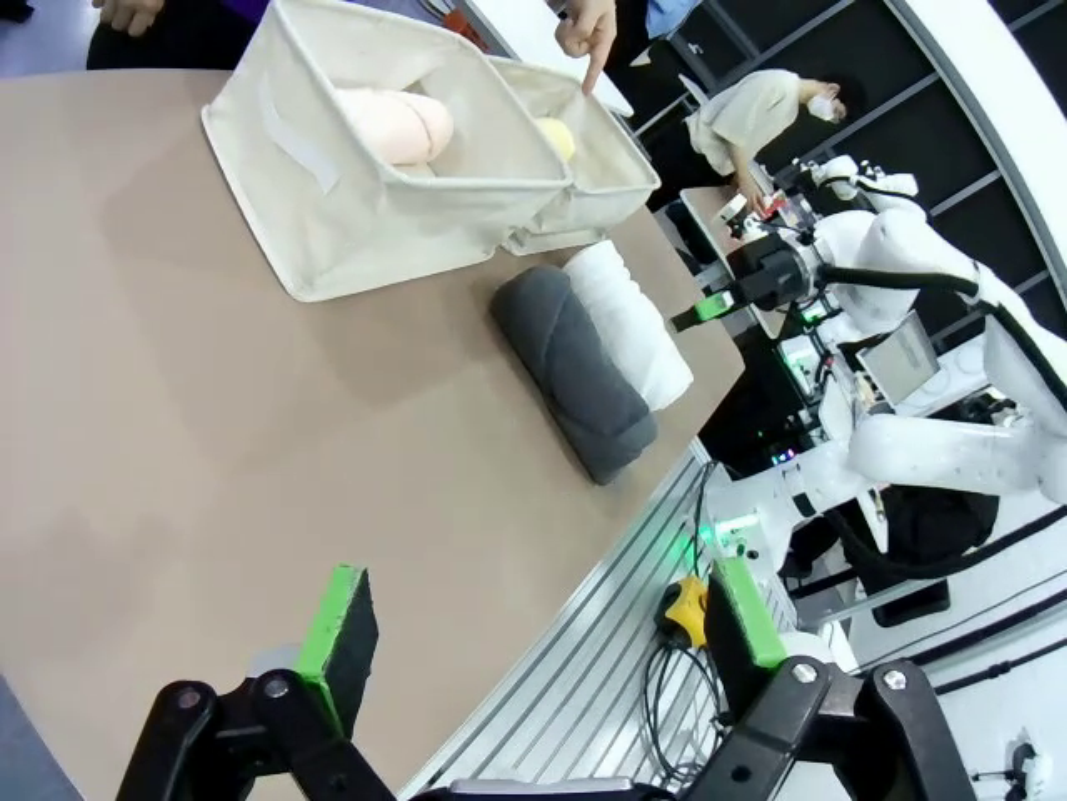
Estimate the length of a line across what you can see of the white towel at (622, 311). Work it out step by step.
True size ≈ 20.3 cm
Edges: (588, 249), (671, 401)
Size in the image = √((671 - 588)² + (401 - 249)²) = 173 px
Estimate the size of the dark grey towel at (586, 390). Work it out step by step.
True size ≈ 20.6 cm
Edges: (517, 278), (630, 461)
Size in the image = √((630 - 517)² + (461 - 278)²) = 215 px
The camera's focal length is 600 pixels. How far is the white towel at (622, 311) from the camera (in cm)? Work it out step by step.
Depth = focal length × true size / size in the image = 600 × 20.3 / 173 = 70.4 cm
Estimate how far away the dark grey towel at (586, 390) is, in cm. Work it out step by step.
Depth = focal length × true size / size in the image = 600 × 20.6 / 215 = 57.5 cm
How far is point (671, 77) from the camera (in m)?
4.216
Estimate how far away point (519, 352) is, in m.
0.591
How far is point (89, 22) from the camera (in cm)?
121.4
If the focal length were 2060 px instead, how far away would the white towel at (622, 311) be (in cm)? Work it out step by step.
Depth = focal length × true size / size in the image = 2060 × 20.3 / 173 = 241.7 cm
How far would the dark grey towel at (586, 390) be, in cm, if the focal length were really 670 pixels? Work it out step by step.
Depth = focal length × true size / size in the image = 670 × 20.6 / 215 = 64.2 cm
